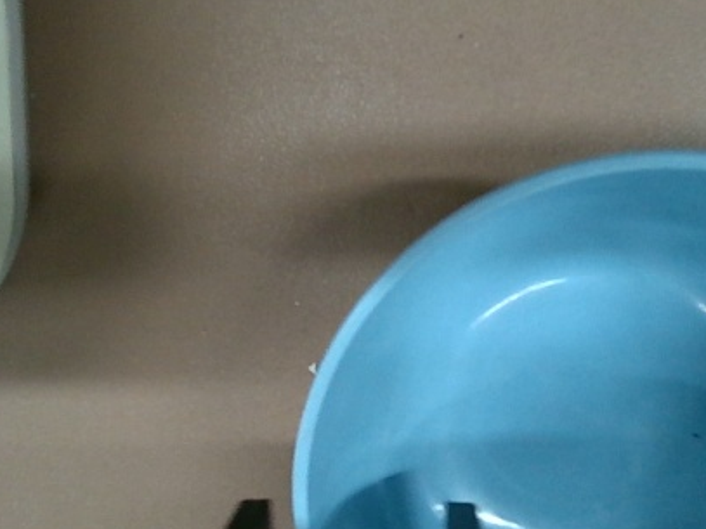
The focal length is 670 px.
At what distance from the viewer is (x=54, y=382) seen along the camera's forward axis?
187 millimetres

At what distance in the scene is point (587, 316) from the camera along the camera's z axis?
0.541 feet

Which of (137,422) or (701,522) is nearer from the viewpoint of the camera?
(701,522)

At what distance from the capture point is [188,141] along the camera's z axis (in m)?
0.173

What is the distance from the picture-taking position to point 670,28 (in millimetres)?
158

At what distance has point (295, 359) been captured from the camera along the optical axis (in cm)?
17.9

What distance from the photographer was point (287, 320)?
0.583 ft

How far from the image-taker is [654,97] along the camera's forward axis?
0.160 metres

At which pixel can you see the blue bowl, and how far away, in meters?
(653, 410), 0.166 meters

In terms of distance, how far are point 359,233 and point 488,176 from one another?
0.035m

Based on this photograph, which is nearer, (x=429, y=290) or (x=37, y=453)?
(x=429, y=290)

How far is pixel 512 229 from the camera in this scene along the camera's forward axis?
0.483 feet

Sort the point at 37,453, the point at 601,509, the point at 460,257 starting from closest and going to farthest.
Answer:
the point at 460,257 → the point at 601,509 → the point at 37,453

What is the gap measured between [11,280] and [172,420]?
56 millimetres

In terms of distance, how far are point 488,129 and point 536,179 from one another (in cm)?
4.7

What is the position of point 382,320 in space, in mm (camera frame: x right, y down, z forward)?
(6, 12, 139)

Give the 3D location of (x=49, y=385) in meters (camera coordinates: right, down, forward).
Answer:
(-0.083, 0.034, 0.187)

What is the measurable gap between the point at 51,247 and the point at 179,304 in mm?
36
